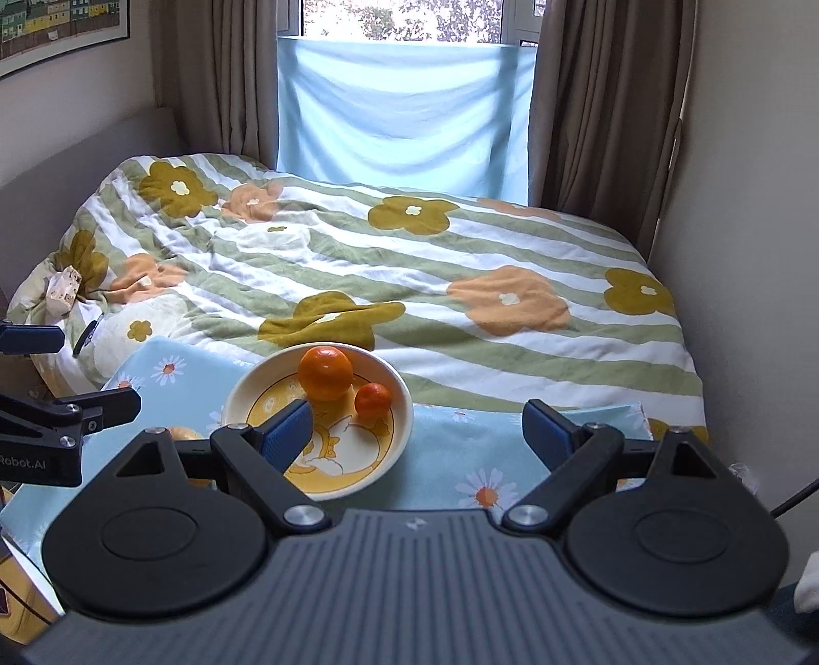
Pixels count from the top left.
[INFO] width of the small tangerine @ (372, 398) in scene: 3.9 centimeters
[INFO] the striped flower quilt @ (410, 266) distance from lens: 96.7 centimeters
[INFO] estimated 3D distance, the striped flower quilt @ (410, 266) to the daisy cloth @ (461, 461): 66.1 centimeters
[INFO] depth at the daisy cloth @ (461, 461): 36.8 centimeters
